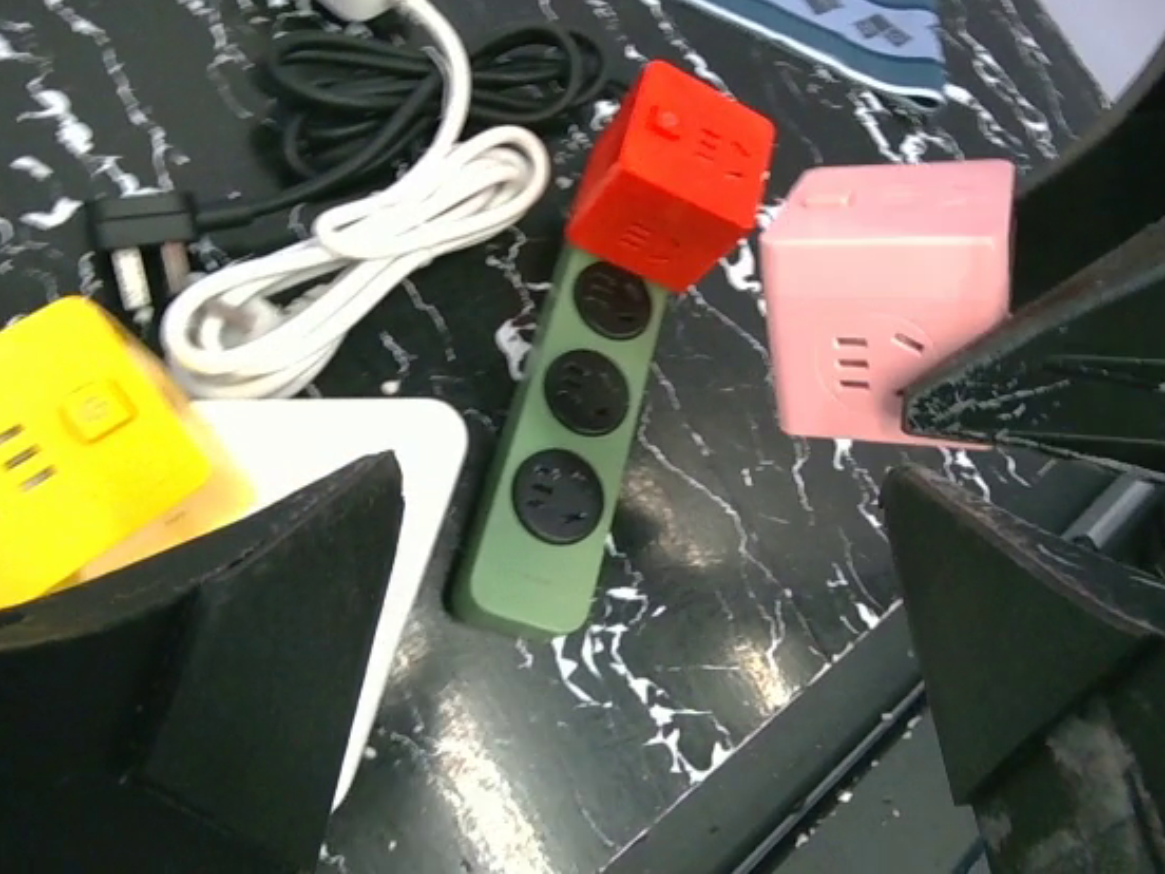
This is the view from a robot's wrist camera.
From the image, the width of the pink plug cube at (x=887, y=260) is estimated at 5.7 cm.
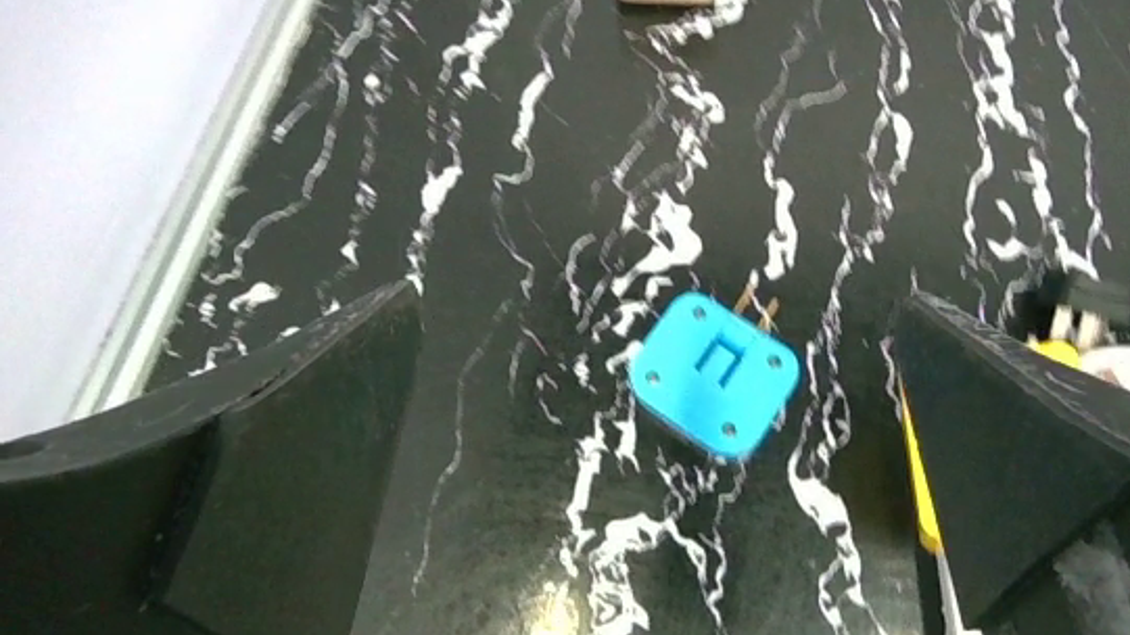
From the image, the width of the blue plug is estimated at 6.5 cm.
